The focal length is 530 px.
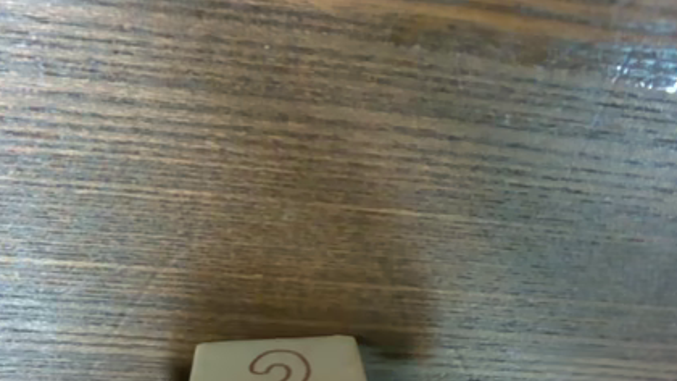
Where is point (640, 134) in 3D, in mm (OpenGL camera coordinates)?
(52, 10, -93)

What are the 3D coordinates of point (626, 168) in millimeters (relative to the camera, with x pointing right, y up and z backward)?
(51, 4, -95)

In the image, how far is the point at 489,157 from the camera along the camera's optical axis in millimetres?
91

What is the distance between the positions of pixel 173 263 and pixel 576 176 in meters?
0.073

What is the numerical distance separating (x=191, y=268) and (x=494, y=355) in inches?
2.47

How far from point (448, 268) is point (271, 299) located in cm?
3.3

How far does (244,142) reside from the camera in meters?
0.086

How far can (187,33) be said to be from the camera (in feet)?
0.260

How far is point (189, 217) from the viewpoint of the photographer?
8.8 centimetres

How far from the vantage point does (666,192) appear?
9.8cm

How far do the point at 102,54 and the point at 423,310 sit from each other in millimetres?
71

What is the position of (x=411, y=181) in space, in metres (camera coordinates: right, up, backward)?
(0.012, 0.001, -0.091)

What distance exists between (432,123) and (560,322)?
50mm

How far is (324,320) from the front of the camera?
0.322ft

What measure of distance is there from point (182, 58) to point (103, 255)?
0.037m

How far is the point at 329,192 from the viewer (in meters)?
0.090

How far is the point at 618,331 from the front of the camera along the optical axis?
107mm

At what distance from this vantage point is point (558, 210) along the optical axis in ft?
0.316
